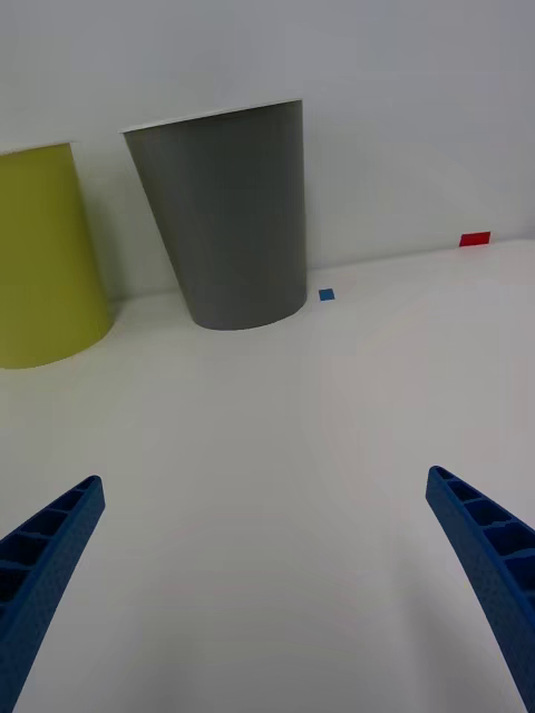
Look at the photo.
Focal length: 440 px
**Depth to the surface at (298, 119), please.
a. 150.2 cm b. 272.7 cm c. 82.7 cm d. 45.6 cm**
d

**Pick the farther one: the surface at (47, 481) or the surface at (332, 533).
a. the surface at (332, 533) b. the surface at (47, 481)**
b

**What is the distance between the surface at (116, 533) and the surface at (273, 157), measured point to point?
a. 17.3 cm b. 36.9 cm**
b

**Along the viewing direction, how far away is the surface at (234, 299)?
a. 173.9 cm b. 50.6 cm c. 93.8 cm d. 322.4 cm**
b

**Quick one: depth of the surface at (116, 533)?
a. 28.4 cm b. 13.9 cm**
a

